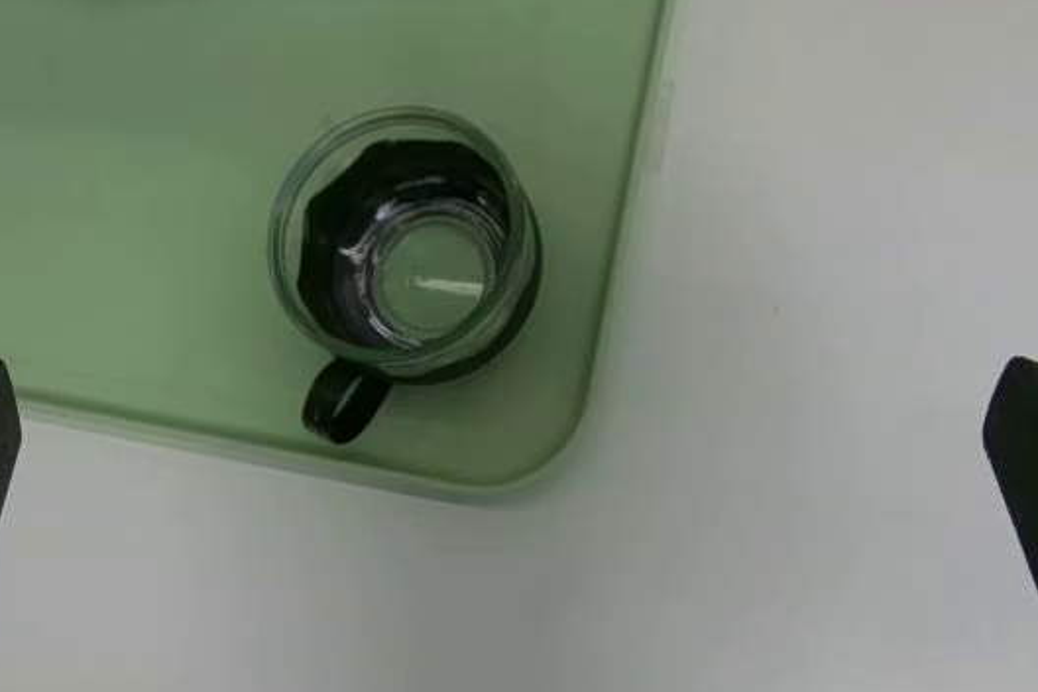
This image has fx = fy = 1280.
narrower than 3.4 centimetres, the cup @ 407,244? no
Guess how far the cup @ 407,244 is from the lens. The cup @ 407,244 sits about 41.3 centimetres away.
